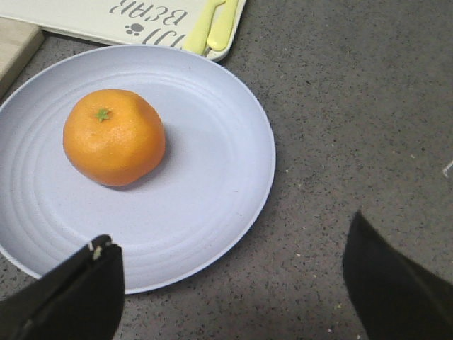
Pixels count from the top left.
Would shifting the gripper slightly rightward, as seen by the camera, bring it nearer to the orange at pixel column 114, row 134?
no
A card covers exactly one half of the image, right or left. Which half must it be if the orange at pixel column 114, row 134 is showing?
right
